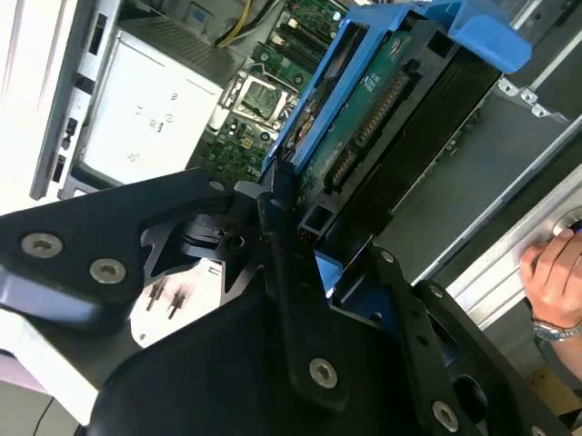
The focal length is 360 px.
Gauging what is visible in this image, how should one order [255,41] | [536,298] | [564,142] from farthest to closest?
[536,298], [255,41], [564,142]

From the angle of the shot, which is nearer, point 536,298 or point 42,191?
point 42,191

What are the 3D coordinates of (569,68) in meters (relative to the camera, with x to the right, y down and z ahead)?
(0.254, -0.133, 0.324)

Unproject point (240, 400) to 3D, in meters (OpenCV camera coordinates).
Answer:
(-0.008, 0.032, 0.062)

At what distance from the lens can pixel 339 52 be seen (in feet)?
0.589

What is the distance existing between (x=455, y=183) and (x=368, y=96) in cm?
30.6

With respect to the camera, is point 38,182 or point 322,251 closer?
point 322,251

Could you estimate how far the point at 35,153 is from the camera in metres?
0.274

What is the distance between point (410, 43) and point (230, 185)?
7.1cm

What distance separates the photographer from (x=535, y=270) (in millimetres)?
517

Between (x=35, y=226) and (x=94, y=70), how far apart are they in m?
0.221

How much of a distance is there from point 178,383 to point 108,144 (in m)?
0.270

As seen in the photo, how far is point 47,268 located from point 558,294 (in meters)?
0.613

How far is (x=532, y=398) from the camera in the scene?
8.8cm

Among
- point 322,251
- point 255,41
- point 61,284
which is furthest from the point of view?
point 255,41

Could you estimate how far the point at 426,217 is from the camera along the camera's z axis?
39.8 cm

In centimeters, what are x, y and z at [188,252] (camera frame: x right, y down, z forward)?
(-3.2, 1.2, 11.4)

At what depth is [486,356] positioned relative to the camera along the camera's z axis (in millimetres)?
97

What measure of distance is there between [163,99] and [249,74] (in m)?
0.129

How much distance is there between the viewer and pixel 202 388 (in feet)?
0.199

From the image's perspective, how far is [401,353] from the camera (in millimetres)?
82

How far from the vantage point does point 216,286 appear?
568mm

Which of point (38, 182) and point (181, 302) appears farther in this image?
point (181, 302)
